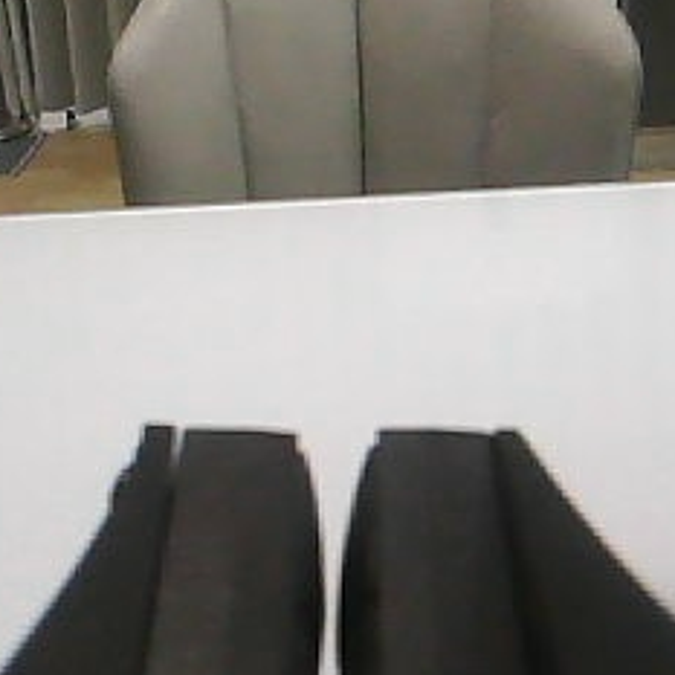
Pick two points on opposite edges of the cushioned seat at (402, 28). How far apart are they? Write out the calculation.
True span ≈ 42.0 cm
Edges: (120, 42), (620, 18)
Apparent span = √((620 - 120)² + (42 - 18)²) = 501 px
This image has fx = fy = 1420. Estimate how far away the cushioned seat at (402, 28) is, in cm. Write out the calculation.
Depth = focal length × true span / apparent span = 1420 × 42.0 / 501 = 119.0 cm
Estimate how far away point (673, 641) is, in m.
0.087
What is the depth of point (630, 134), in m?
1.201
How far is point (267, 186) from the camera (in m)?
1.256
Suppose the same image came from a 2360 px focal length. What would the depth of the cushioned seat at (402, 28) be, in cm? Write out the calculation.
Depth = focal length × true span / apparent span = 2360 × 42.0 / 501 = 197.8 cm
